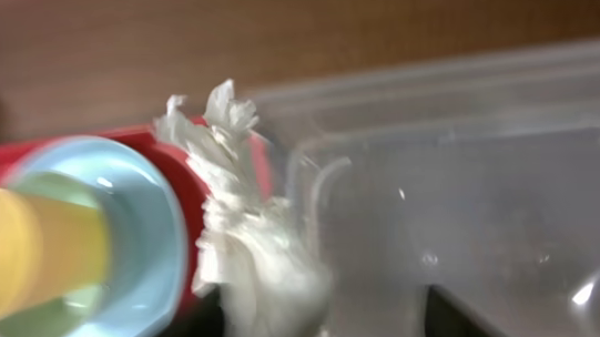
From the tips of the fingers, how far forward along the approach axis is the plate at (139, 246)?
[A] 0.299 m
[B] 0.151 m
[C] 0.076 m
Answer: [B]
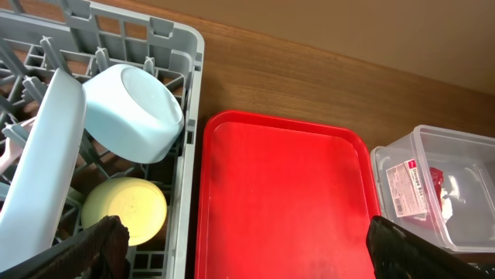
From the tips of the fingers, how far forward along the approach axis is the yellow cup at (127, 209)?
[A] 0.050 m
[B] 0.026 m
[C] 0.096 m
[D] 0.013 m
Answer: [C]
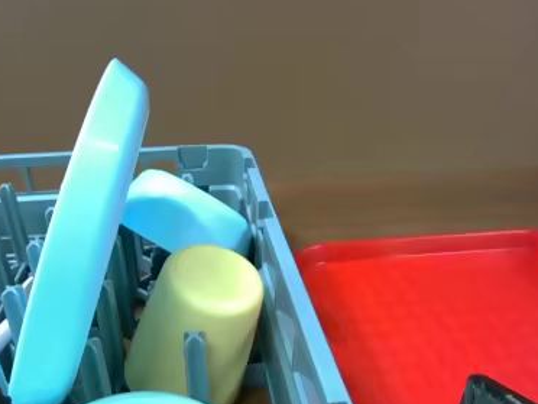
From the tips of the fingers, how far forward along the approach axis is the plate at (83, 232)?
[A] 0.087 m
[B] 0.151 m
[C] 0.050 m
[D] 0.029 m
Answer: [A]
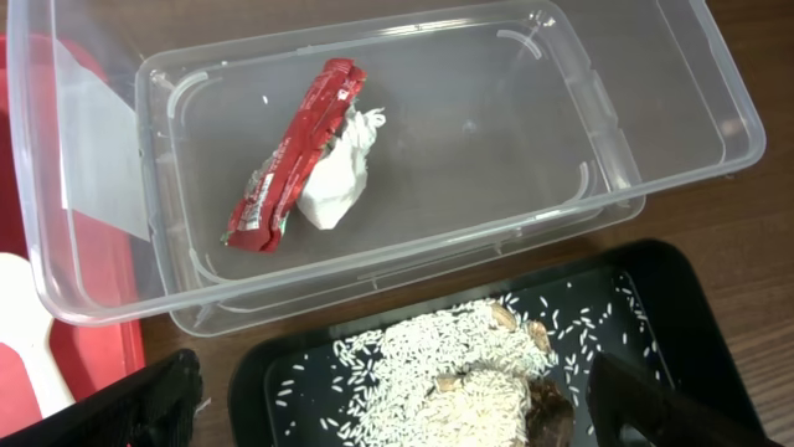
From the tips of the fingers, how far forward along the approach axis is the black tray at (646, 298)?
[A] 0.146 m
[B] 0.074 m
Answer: [A]
